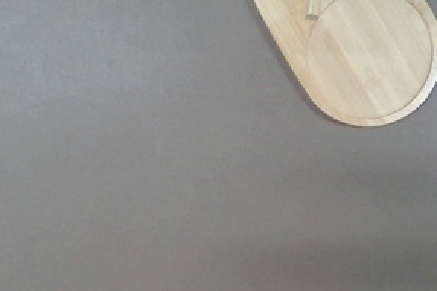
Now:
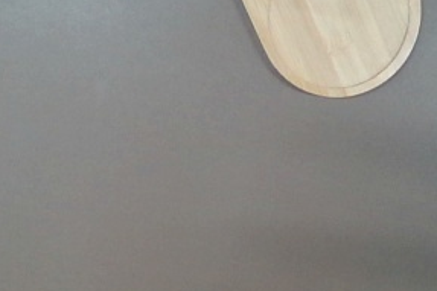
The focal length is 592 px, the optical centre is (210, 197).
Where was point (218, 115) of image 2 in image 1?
[270, 155]
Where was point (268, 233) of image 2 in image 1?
[328, 259]
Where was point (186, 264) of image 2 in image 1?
out of view
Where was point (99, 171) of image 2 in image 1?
[166, 220]
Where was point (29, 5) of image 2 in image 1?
[89, 78]
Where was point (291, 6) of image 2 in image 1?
[325, 51]
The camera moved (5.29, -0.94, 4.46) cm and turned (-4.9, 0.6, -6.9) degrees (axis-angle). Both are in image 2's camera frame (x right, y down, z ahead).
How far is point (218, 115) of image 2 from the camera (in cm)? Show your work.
Same point in image 1: (270, 155)
Lens distortion: small
Without the rotation = (270, 155) rotated by (4.9, -0.6, 6.9) degrees = (272, 111)
Parallax in x = 272 − 218 = 54 px
Pixels from centre = 272 − 210 = 62 px
Depth = (focal length × move right − pixels from centre × move ahead) / parallax = (592 × 5.29 − 62 × 4.46) / 54 = (3131.68 − 276.52) / 54 = 2855.16 / 54 = 52.9 cm
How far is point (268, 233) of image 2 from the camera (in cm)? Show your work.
Same point in image 1: (328, 259)
Lens distortion: small
Without the rotation = (328, 259) rotated by (4.9, -0.6, 6.9) degrees = (316, 221)
Parallax in x = 316 − 268 = 48 px
Pixels from centre = 316 − 210 = 106 px
Depth = (focal length × move right − pixels from centre × move ahead) / parallax = (592 × 5.29 − 106 × 4.46) / 48 = (3131.68 − 472.76) / 48 = 2658.92 / 48 = 55.4 cm
